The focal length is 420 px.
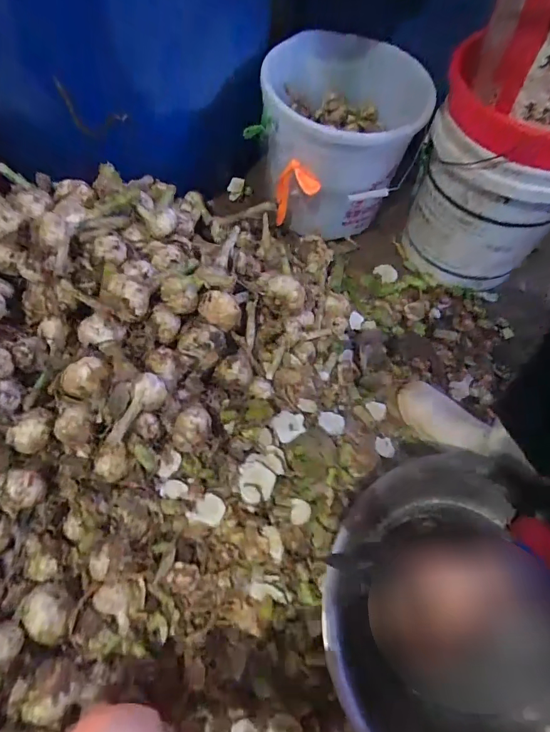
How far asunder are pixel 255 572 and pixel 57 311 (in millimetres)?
398

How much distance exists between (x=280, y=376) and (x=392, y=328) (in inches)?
9.85

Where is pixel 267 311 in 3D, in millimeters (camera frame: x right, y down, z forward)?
(-12, -80, 621)

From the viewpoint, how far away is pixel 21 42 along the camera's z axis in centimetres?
58.2

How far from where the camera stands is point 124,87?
69.2cm

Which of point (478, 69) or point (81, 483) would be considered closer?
point (81, 483)

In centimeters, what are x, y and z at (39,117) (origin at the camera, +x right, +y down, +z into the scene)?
(-41.9, -44.4, 74.8)

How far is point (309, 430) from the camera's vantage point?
543 mm

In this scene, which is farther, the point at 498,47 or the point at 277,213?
the point at 277,213

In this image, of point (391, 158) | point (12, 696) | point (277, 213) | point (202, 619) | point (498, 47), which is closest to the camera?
point (12, 696)

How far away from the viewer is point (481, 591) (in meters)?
0.49

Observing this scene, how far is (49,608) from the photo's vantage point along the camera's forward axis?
0.44 meters

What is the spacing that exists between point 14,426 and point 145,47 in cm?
52.9

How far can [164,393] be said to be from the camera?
47.4cm

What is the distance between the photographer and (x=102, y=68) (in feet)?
2.05

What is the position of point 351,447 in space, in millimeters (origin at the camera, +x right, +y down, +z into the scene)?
(99, 106, 543)

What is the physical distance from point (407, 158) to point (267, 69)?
0.870 feet

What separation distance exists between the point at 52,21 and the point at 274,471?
623 mm

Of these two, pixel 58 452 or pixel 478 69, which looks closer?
pixel 58 452

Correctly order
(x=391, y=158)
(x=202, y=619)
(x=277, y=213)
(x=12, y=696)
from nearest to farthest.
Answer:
(x=12, y=696), (x=202, y=619), (x=391, y=158), (x=277, y=213)

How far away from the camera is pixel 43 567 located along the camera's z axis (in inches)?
18.03

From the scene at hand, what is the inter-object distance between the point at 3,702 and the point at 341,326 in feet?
1.98

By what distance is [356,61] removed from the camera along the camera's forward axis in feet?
2.44
